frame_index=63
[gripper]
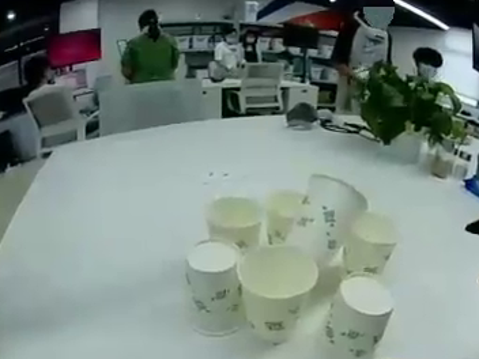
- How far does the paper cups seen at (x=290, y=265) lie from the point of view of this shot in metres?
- Roughly 0.251m from the viewpoint.
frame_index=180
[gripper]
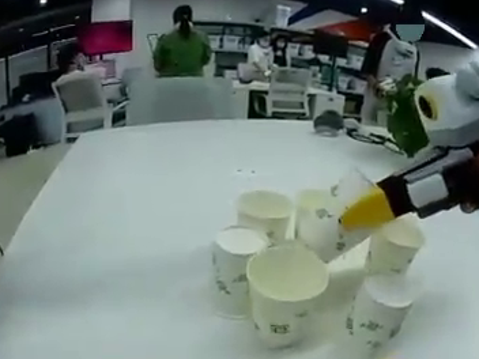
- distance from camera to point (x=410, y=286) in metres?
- 0.230m from the camera.
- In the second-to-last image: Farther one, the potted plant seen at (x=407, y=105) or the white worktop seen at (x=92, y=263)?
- the potted plant
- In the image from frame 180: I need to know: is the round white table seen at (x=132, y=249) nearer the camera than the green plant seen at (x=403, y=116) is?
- yes
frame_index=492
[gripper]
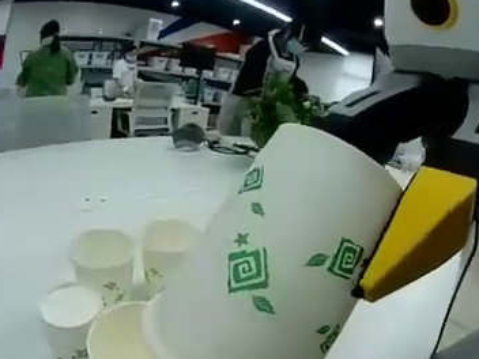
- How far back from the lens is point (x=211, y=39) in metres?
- The depth is 5.329m.
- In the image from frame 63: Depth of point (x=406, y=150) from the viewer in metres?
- 0.804m.
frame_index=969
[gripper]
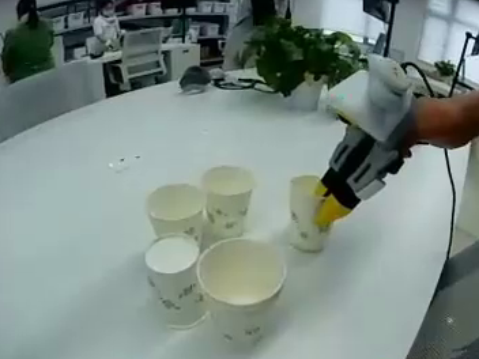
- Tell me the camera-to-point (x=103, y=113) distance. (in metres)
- I'd say 0.927m.
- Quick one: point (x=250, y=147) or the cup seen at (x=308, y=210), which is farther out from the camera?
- Point (x=250, y=147) is further away.
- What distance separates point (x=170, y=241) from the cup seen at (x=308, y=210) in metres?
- It's about 0.169m.
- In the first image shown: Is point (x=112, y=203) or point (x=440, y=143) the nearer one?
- Point (x=112, y=203).
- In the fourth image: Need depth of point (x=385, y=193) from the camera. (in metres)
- Point (x=385, y=193) sits about 0.524m away.
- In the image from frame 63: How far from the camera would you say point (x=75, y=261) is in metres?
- The camera is 0.392m from point (x=75, y=261).
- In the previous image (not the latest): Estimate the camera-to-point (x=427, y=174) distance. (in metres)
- Roughly 0.075m.
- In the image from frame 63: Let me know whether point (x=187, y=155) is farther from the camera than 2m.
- no
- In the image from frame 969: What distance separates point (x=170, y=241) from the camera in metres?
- 0.281m, roughly.
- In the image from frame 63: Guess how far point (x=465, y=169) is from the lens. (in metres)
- Looks like 0.713m.
